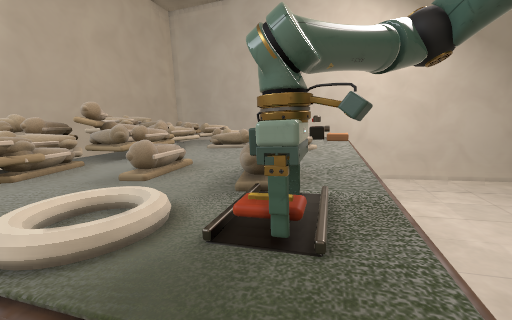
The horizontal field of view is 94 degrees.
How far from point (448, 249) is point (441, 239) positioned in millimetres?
137

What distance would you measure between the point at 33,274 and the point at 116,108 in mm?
3166

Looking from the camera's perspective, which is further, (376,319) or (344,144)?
(344,144)

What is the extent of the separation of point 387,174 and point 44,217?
3620 millimetres

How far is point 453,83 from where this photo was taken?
2.91m

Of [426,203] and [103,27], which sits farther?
[103,27]

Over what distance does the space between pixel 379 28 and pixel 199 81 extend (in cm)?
386.2

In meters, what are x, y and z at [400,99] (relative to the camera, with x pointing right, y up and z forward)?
(1.866, 0.781, 3.102)

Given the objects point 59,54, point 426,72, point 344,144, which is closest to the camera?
point 344,144

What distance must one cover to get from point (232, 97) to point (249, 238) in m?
3.65

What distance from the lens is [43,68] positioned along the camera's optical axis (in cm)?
219.0

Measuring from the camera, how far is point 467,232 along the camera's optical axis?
68.02 inches

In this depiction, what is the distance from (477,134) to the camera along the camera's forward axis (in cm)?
292.3

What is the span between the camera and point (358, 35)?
315 mm

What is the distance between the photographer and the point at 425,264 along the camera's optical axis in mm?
230

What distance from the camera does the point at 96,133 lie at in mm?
1085

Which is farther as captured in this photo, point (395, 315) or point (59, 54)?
point (59, 54)

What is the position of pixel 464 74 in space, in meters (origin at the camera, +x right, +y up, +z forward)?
(2.488, 1.020, 2.866)

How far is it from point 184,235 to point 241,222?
0.256 feet

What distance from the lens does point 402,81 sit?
3.06 m

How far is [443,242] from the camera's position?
1607 millimetres

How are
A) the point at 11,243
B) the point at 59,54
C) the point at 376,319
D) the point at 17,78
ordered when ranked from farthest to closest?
the point at 59,54, the point at 17,78, the point at 11,243, the point at 376,319

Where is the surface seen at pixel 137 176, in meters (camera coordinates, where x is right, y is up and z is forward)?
(-0.311, -0.043, 0.631)
